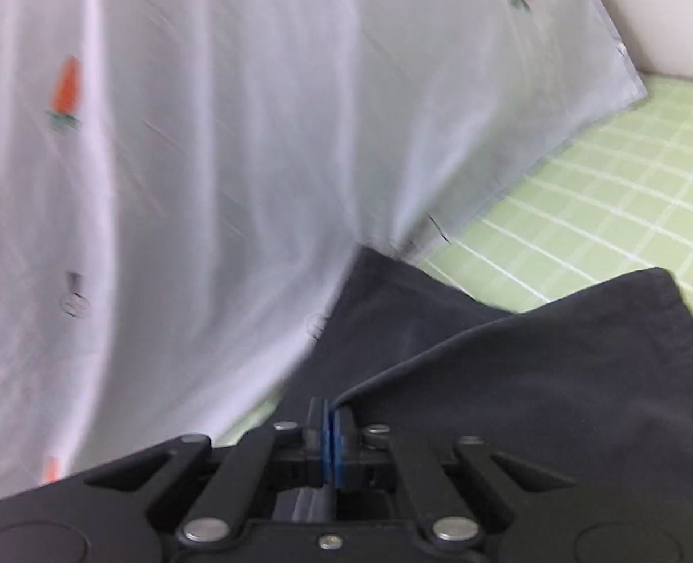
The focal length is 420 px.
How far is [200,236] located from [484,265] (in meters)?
0.292

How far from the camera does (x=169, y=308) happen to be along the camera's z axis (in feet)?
1.511

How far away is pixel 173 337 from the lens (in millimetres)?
474

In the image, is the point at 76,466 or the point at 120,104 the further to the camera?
the point at 76,466

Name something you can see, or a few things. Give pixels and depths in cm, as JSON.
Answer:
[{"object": "green checked sheet", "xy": [668, 203], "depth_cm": 27.0}, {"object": "dark trouser fabric", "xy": [554, 363], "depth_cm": 24.8}]

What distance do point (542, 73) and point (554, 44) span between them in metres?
0.042

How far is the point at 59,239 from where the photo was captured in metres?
0.385

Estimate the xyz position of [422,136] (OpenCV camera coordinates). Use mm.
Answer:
(81, -154, 425)

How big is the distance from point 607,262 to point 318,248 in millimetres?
297

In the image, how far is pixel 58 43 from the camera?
0.301 m

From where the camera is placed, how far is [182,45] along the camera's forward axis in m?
0.341

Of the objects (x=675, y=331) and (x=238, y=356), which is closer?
(x=675, y=331)

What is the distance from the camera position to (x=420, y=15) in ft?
1.182

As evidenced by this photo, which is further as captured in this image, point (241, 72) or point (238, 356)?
point (238, 356)

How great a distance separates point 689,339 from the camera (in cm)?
19.4

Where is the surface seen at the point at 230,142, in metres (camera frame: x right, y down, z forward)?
(-0.114, -0.140, 0.397)

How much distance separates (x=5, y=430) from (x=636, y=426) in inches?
27.58

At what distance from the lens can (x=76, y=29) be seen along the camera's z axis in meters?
0.301
